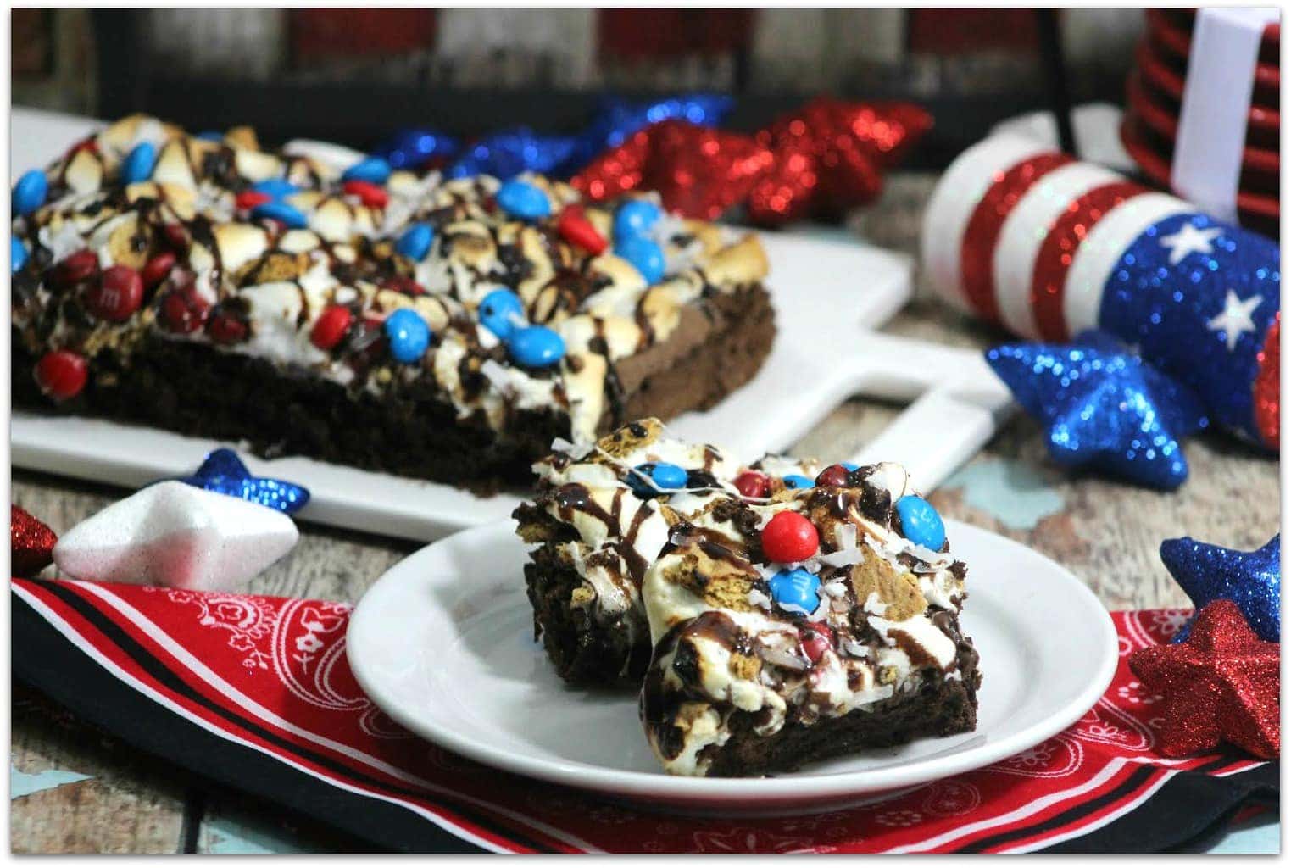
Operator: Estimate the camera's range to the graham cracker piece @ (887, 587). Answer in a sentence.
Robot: The graham cracker piece @ (887, 587) sits 619 mm from the camera.
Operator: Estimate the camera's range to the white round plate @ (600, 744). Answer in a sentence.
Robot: The white round plate @ (600, 744) sits 634 mm from the camera.
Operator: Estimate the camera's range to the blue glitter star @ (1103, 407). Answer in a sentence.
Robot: The blue glitter star @ (1103, 407) sits 809 mm from the camera.
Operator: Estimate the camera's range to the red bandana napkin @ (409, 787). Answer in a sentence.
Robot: The red bandana napkin @ (409, 787) sits 629 mm from the camera.
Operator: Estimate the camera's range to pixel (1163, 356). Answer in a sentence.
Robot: Pixel (1163, 356) sits 849 mm from the camera.
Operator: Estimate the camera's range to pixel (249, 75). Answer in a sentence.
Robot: Pixel (249, 75) sits 1203 mm from the camera.
